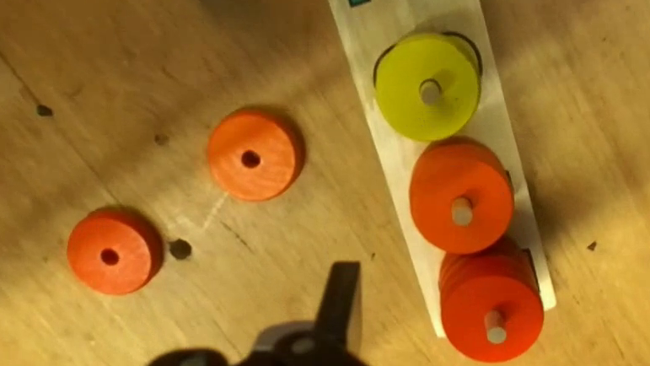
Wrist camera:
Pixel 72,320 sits 12 inches from the camera.
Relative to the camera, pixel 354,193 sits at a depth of 10 inches.
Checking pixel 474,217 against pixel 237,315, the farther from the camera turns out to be pixel 237,315.
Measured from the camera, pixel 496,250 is 9 inches away.
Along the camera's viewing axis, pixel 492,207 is 8 inches out.
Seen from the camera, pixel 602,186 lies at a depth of 10 inches.
